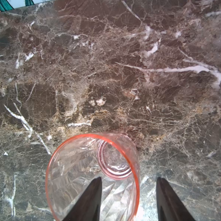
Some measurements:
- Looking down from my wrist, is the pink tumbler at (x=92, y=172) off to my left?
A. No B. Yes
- B.
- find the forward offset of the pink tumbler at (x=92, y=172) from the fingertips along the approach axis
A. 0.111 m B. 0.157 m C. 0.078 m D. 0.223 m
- C.
